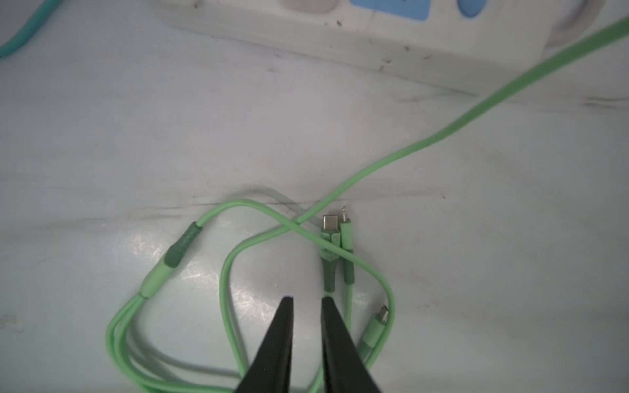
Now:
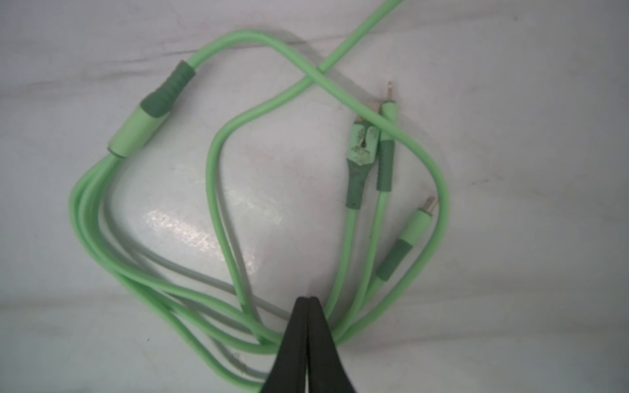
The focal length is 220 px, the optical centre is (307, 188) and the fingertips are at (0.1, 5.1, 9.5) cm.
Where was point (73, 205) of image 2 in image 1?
[109, 340]
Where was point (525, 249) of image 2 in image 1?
[456, 355]
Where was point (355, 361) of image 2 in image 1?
out of view
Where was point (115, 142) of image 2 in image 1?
[143, 289]
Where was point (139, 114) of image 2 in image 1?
[161, 266]
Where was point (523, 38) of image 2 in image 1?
[449, 210]
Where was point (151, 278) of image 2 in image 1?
[172, 384]
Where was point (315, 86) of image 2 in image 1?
[293, 232]
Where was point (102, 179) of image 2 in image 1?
[132, 316]
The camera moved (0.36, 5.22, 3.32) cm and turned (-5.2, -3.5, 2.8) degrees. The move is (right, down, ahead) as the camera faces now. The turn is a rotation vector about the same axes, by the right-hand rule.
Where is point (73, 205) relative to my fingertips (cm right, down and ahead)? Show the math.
Same point in image 1: (109, 340)
Lens distortion: small, but non-square pixels can throw off triangulation
Estimated depth ≈ 8.9 cm
Right of the camera = (x - centre x) × depth / focal length = (73 - 307) × 8.9 / 220 = -9.5 cm
Down from the camera = (y - centre y) × depth / focal length = (205 - 188) × 8.9 / 220 = 0.7 cm
From the fingertips = (right, down, depth) - fingertips = (-9.5, 0.7, 8.9) - (0.1, 5.1, 9.5) = (-9.6, -4.4, -0.6) cm
Would closing now pinch that exact spot? no
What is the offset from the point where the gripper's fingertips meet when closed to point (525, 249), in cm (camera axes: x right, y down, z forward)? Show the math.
Same point in image 1: (456, 355)
Lens distortion: small, but non-square pixels can throw off triangulation
Estimated depth ≈ 9.6 cm
Right of the camera ≈ 9.6 cm
Down from the camera ≈ 2.5 cm
From the fingertips = (right, down, depth) - fingertips = (9.6, 2.5, 9.6) - (0.1, 5.1, 9.5) = (9.5, -2.6, 0.1) cm
Would closing now pinch that exact spot? no
